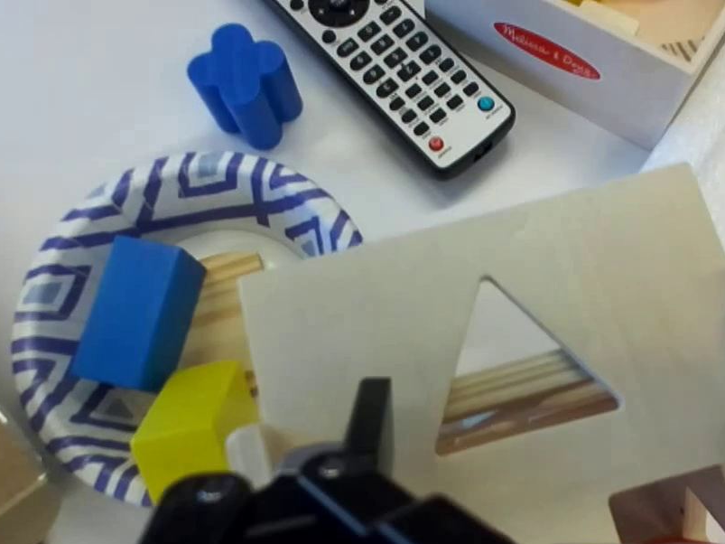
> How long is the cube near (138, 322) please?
59 mm.
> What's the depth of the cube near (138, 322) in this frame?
261 mm.
